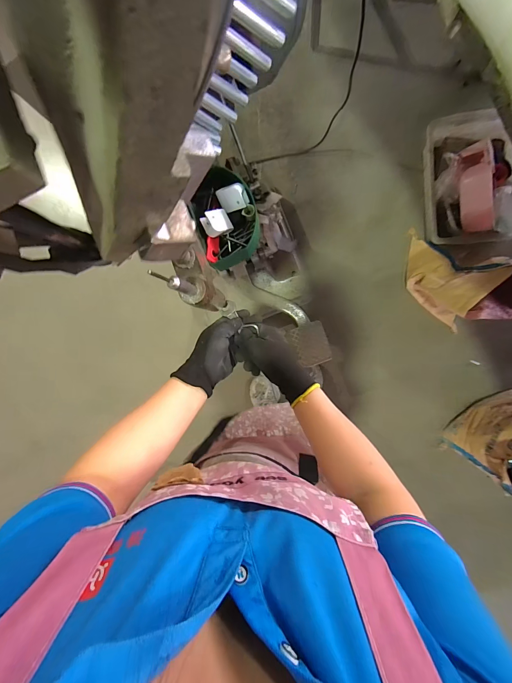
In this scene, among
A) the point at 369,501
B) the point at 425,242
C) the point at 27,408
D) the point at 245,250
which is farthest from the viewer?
the point at 27,408

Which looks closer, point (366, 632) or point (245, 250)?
point (366, 632)

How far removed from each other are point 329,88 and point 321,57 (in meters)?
0.163

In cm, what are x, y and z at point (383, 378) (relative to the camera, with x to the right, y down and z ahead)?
(65.7, 18.9, 153.0)

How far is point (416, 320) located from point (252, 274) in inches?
29.58

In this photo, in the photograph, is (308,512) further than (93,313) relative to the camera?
No

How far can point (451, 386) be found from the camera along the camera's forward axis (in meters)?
1.338

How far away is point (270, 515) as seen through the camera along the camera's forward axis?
230 mm

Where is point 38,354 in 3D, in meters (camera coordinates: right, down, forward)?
(-1.353, 0.083, 1.843)

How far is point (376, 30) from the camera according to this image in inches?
47.71

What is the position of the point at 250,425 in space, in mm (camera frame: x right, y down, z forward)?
(-16, 226, 793)

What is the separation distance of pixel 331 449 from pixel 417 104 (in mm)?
1690

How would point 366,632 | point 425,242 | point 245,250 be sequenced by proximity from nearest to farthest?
point 366,632
point 245,250
point 425,242

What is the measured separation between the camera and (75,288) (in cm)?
180.9

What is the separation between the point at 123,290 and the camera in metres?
1.910

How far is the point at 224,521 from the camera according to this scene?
0.228 meters

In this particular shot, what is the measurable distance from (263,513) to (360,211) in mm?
1360

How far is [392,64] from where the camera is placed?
1284 mm

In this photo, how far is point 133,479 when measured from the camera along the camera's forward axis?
13.30 inches

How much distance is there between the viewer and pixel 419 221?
126.4cm

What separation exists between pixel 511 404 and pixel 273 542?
1.257 m

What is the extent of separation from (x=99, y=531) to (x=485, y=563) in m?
1.908

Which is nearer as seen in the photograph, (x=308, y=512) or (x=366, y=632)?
(x=366, y=632)
